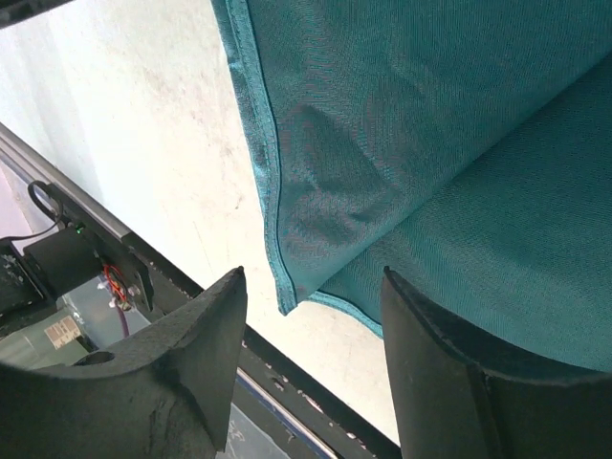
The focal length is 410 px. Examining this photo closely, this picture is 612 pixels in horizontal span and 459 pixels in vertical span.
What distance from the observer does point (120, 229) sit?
1.355ft

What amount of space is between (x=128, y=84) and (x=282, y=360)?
219 mm

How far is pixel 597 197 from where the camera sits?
113 millimetres

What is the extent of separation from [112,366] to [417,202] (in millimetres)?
117

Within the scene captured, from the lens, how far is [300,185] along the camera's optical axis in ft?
0.612

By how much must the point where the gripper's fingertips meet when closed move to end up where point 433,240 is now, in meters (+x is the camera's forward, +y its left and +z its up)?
(0.009, -0.047, 0.013)

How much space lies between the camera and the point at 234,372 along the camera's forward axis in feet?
0.416

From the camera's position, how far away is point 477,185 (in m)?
0.137

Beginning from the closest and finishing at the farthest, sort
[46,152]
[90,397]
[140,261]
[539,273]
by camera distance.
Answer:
[90,397], [539,273], [140,261], [46,152]

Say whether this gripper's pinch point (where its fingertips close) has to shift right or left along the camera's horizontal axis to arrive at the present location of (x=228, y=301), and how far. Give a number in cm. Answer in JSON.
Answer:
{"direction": "left", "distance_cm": 2.4}

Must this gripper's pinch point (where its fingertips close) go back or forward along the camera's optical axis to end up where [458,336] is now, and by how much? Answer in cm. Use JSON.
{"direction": "back", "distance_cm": 6.4}

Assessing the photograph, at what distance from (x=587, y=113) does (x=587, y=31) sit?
0.068 feet

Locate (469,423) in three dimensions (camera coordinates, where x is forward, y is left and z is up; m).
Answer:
(0.064, -0.026, -0.030)

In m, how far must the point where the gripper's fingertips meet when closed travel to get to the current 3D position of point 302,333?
0.130

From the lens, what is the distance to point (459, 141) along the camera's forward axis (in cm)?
13.1

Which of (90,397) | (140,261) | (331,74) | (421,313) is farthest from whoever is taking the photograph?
(140,261)

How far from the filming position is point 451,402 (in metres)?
0.072

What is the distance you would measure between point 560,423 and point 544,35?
0.098 metres

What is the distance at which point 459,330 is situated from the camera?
0.089m

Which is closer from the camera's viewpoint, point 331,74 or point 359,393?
point 331,74

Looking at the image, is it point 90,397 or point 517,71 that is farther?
point 517,71

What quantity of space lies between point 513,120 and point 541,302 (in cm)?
6.2

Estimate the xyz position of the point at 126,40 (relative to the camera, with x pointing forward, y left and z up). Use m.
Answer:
(0.243, 0.105, 0.111)

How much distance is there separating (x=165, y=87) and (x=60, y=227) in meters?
0.322

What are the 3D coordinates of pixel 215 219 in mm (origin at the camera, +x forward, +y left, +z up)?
(273, 59, 7)

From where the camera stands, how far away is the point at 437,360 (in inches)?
3.17

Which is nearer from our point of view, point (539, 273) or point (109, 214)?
point (539, 273)
